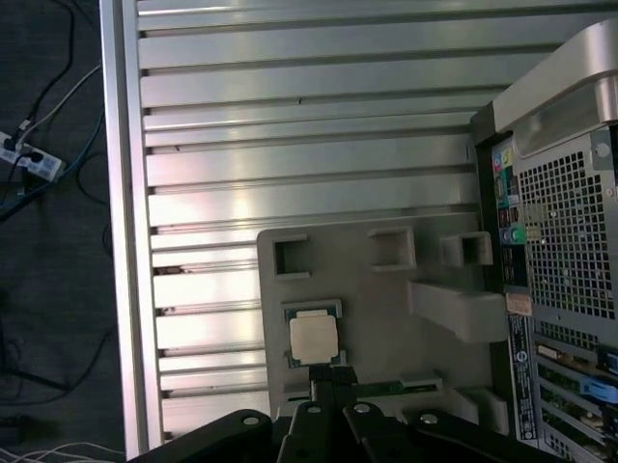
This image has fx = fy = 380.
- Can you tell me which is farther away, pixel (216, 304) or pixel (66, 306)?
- Pixel (66, 306) is deeper.
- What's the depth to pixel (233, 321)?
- Roughly 37.0 cm from the viewpoint.
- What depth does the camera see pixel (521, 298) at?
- It's 33.3 cm away.
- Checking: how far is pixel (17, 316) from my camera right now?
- 117.6 cm from the camera.
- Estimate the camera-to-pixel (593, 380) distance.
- Close to 24.9 cm.
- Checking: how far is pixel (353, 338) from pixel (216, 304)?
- Close to 13.6 cm.
